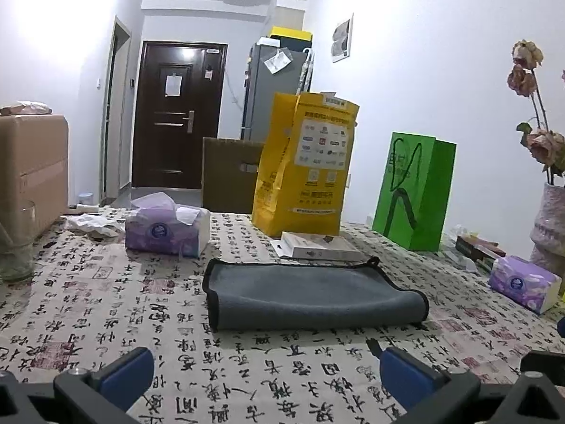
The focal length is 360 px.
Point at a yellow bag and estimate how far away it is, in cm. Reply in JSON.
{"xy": [303, 170], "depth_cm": 68.2}
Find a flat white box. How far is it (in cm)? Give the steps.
Position in the image: (317, 248)
Edges: (280, 244), (361, 252)
Apparent size = sqrt((361 - 280)**2 + (252 - 244)**2) = 81 px
Physical size ~ 15.1 cm
Depth = focal length * physical size / apparent size = 360 * 15.1 / 81 = 67.1 cm
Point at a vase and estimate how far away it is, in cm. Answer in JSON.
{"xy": [555, 227], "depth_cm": 58.9}
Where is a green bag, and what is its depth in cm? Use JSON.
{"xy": [415, 193], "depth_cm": 75.4}
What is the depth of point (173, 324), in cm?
38.9
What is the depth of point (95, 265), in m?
0.506
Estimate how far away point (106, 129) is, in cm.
348.7
